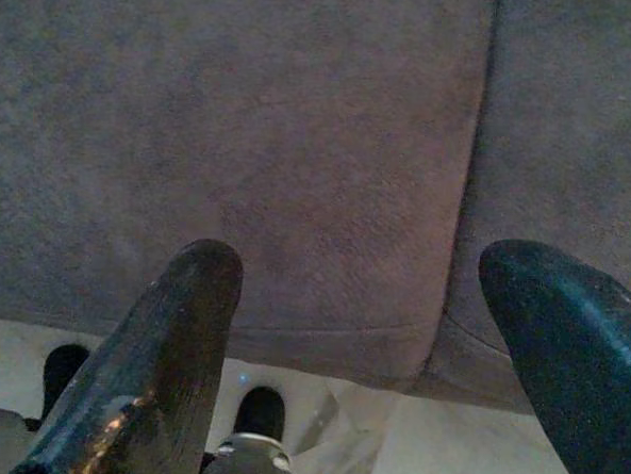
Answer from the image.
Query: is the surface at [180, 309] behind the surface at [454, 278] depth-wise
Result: No
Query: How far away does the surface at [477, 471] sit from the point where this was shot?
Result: Approximately 633 mm
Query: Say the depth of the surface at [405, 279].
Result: Approximately 225 mm
